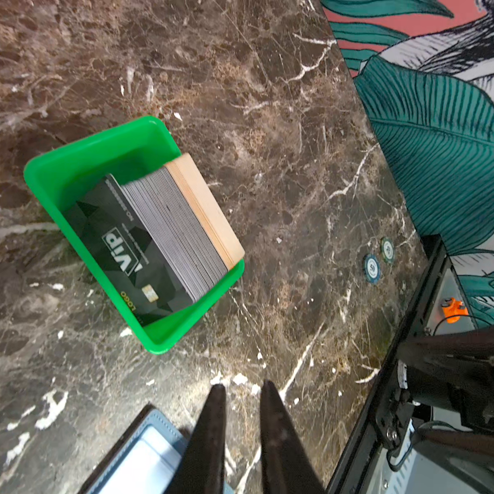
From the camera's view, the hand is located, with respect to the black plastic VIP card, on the right.
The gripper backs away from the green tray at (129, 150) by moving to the right.
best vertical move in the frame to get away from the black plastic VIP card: down
